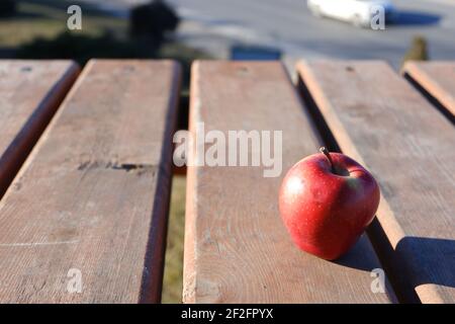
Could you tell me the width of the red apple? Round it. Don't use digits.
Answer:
eight centimetres
